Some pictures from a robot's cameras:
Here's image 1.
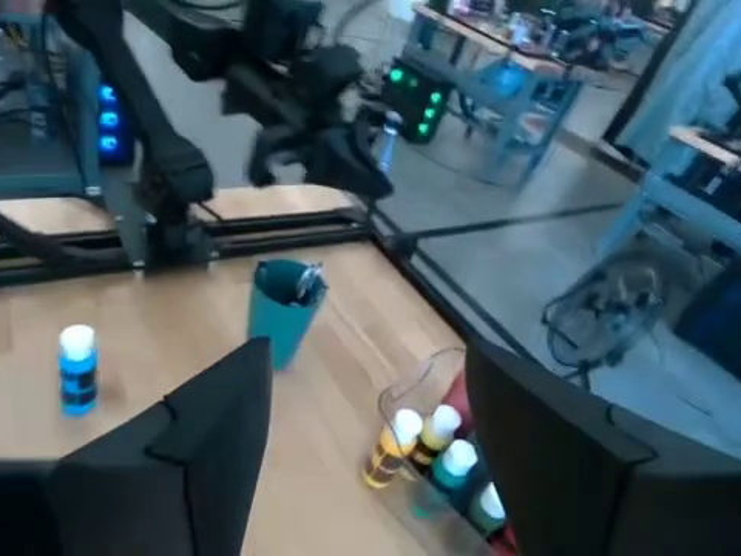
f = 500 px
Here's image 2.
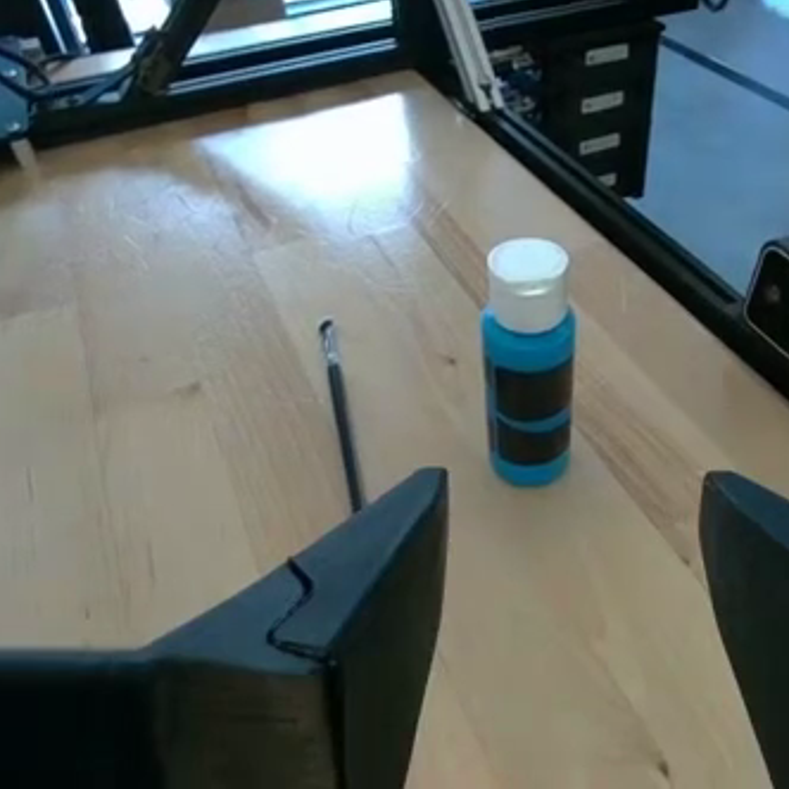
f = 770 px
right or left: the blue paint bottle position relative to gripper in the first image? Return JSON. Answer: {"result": "left"}
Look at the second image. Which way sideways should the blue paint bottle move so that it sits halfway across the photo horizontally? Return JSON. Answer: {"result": "left"}
